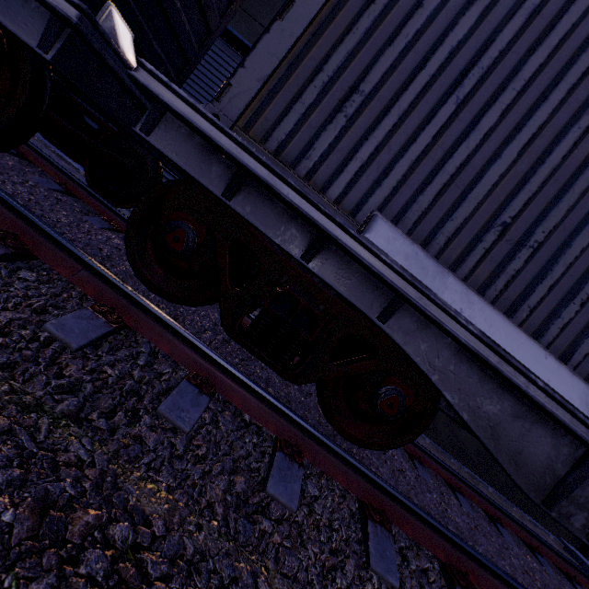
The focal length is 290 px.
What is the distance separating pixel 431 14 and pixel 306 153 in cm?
130

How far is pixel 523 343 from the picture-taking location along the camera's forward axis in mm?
2150

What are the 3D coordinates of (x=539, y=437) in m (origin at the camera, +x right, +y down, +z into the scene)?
(1.85, 1.08, 2.22)

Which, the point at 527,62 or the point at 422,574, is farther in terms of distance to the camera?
the point at 527,62

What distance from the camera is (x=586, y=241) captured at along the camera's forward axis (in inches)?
86.7

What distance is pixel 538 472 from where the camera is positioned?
7.34ft

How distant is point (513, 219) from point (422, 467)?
353 cm

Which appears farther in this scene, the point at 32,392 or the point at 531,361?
the point at 531,361

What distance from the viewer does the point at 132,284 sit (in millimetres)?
2771

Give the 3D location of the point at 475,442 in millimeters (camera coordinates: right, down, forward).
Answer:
(4469, 3650, 7277)

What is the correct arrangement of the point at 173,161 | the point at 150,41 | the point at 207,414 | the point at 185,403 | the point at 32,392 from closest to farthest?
the point at 32,392 → the point at 185,403 → the point at 207,414 → the point at 173,161 → the point at 150,41

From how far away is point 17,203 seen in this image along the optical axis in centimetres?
201

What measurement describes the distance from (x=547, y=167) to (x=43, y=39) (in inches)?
138

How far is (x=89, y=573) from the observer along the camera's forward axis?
2.89ft

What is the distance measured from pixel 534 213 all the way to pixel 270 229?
1986 millimetres

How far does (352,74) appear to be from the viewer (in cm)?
213

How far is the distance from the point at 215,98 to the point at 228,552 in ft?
8.61

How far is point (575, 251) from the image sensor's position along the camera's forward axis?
2207mm

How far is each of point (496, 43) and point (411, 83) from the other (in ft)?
2.17

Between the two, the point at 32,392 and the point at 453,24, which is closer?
the point at 32,392

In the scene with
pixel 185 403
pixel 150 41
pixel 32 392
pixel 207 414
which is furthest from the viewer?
pixel 150 41

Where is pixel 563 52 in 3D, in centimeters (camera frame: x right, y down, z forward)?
(196, -176, 214)

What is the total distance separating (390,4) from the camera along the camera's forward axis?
2082 mm
